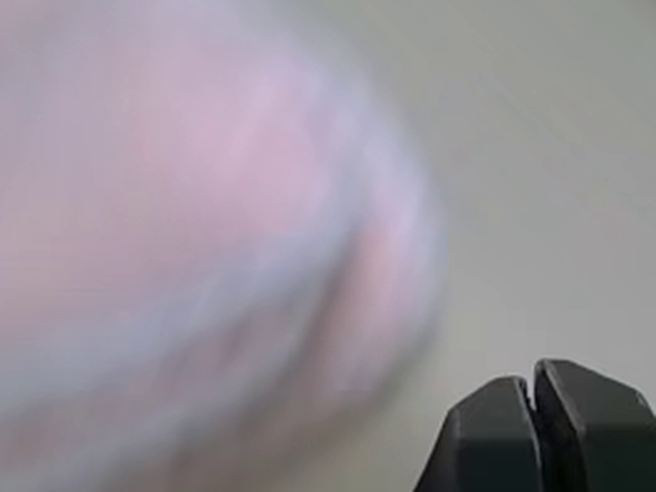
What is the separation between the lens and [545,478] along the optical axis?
0.233 feet

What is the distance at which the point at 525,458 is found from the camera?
72 mm

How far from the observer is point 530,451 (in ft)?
0.240

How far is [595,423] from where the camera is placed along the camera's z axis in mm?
73

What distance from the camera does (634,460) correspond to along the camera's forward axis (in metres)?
0.069

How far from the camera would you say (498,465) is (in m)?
0.071
